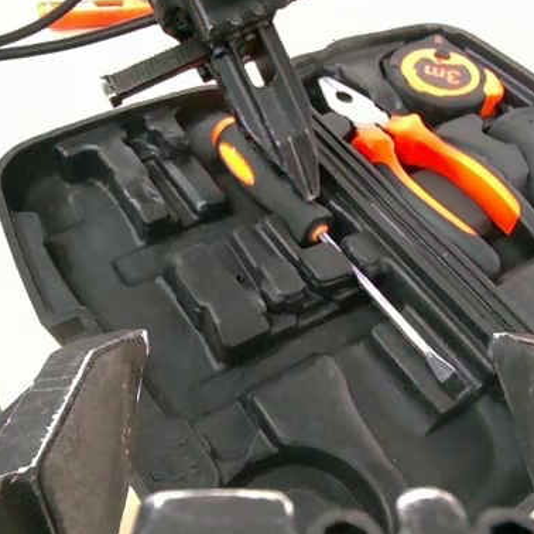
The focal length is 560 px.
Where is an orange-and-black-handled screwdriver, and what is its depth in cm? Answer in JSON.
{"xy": [441, 86], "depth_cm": 30.3}
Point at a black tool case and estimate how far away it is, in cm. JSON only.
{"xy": [284, 387], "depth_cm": 20.1}
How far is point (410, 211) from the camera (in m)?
0.248
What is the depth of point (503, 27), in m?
0.376
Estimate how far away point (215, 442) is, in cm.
19.4
